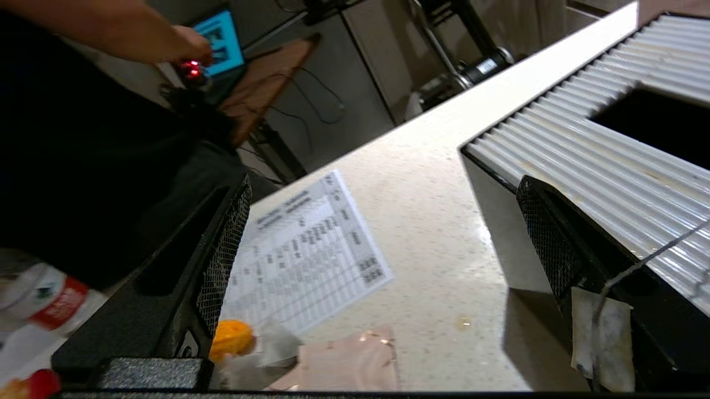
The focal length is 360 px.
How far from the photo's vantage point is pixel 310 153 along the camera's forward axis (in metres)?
1.84

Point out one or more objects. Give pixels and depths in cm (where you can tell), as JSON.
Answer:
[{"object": "small greyish pouch", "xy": [268, 349], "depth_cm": 32.0}, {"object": "thread", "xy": [627, 274]}]

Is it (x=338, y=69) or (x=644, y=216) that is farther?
(x=338, y=69)

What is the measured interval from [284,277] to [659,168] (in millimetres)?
347

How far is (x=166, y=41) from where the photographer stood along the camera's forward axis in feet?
1.91

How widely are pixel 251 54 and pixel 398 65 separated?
67.3 cm

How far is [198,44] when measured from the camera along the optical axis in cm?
72.5

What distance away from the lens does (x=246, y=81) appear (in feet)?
3.56

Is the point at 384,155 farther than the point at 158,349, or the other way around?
the point at 384,155

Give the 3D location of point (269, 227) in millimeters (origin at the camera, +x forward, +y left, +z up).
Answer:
(480, 117, -32)

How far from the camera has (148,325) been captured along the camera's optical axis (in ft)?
0.23

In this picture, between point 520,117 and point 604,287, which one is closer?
point 604,287

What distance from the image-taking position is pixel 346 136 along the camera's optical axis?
183.0 centimetres

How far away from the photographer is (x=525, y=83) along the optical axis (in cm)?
43.9

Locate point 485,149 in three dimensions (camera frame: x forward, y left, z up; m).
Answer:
(0.186, -0.066, 0.028)

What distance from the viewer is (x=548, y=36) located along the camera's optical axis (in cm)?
141.2

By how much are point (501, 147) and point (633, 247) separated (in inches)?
2.99

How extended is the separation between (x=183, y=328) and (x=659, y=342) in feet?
0.31
